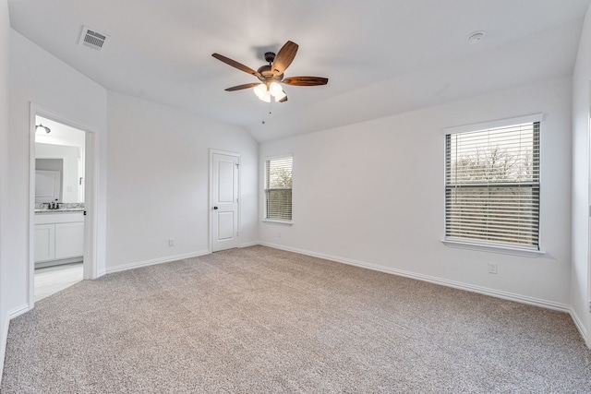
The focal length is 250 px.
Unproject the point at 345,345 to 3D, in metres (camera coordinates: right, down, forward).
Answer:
(0.41, 1.20, 2.04)

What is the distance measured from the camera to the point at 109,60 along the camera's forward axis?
289 centimetres

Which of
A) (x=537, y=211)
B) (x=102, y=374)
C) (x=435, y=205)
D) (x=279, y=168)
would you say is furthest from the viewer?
(x=279, y=168)

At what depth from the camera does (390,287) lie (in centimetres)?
333

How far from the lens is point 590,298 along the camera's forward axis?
1976mm

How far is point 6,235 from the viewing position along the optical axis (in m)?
2.34

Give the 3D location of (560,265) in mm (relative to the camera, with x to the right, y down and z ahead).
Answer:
(2784, 719, 2648)

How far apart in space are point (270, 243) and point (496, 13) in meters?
5.04

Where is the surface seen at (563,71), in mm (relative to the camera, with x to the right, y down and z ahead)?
(2750, -1287, 2580)

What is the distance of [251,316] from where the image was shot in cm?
250

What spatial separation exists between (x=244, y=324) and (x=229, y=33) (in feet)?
9.00

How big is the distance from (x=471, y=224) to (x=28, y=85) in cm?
525

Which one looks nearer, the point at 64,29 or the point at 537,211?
the point at 64,29

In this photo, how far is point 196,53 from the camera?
2715 millimetres

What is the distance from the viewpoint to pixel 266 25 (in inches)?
88.9

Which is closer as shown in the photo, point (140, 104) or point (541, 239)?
point (541, 239)

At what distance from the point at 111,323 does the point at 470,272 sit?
4031mm

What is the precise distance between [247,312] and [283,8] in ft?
9.21

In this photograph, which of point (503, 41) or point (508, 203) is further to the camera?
point (508, 203)

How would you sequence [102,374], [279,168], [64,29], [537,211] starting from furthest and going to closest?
[279,168], [537,211], [64,29], [102,374]

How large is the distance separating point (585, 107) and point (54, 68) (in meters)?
5.26

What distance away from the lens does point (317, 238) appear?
16.1 ft

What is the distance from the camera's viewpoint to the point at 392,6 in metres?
2.03
